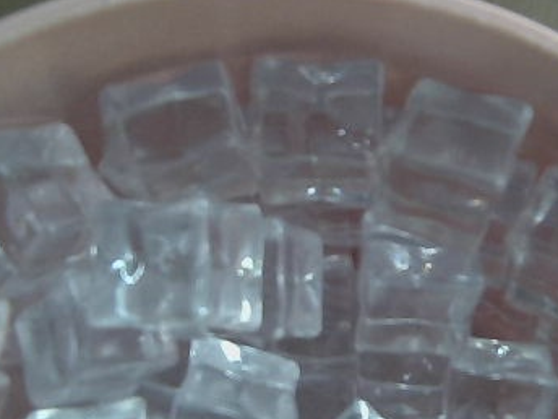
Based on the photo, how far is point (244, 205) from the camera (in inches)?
5.29

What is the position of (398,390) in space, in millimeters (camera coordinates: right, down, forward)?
(25, 38, 153)

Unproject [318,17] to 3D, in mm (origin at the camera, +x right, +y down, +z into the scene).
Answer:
(7, -31, 123)

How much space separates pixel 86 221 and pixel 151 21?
0.125 feet

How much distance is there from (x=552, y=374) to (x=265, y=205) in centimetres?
6.9

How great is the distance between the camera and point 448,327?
0.145 metres

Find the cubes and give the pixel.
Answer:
(232,414)

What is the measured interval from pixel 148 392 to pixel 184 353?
1.0 cm

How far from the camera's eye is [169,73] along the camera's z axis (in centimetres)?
14.0

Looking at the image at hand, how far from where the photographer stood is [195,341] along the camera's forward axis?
145 millimetres

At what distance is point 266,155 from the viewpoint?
0.462ft

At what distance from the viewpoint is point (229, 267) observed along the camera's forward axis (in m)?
0.132

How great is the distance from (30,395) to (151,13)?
0.077 m

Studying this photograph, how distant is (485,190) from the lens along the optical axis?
0.132 meters

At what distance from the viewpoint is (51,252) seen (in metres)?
0.137
